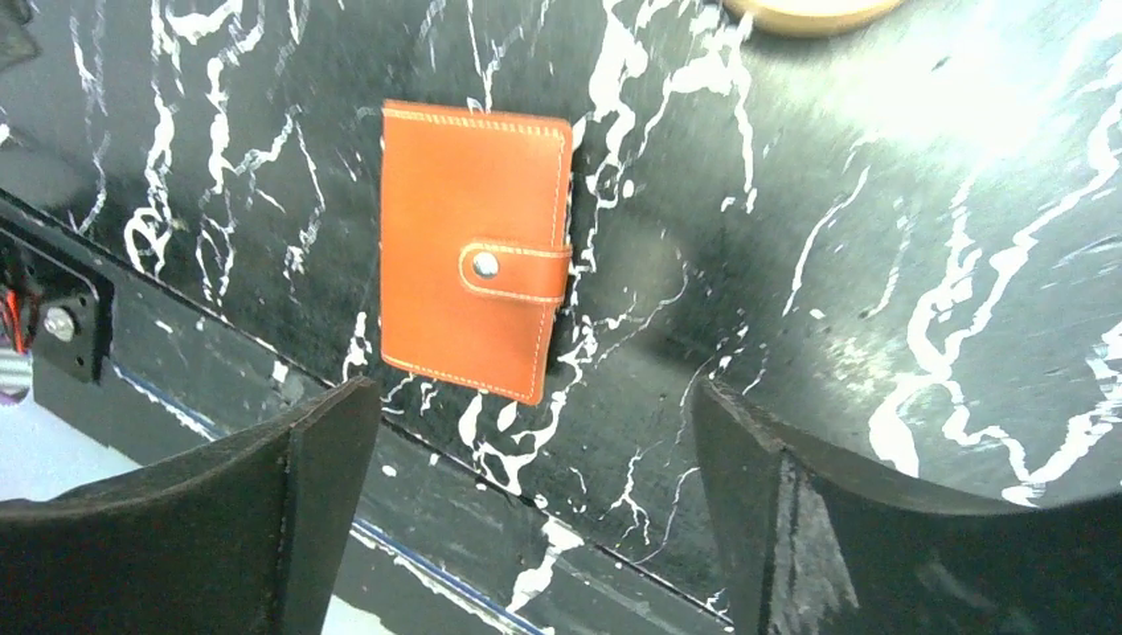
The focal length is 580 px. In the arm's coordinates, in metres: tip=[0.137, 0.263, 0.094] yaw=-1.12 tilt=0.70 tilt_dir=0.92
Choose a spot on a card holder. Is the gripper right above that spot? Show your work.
Card holder: pixel (476, 252)
Going straight down, the gripper lands at: (613, 317)
Error right in the picture ≈ -0.044 m
Error up in the picture ≈ 0.027 m
Picture right, in the arm's axes = (cos(yaw), sin(yaw)) = (cos(-1.12), sin(-1.12)) = (0.436, -0.900)
Picture up, in the arm's axes = (-sin(yaw), cos(yaw)) = (0.900, 0.436)
Move = error right × picture right + error up × picture up = -0.044 × (0.436, -0.900) + 0.027 × (0.900, 0.436) = (0.005, 0.051) m
Target = tip + move = (0.137, 0.263) + (0.005, 0.051) = (0.142, 0.314) m
Distance to move = √(0.005² + 0.051²) = 0.051 m
Lined up (within 0.02 m)? 0.051 ≥ 0.02, so no
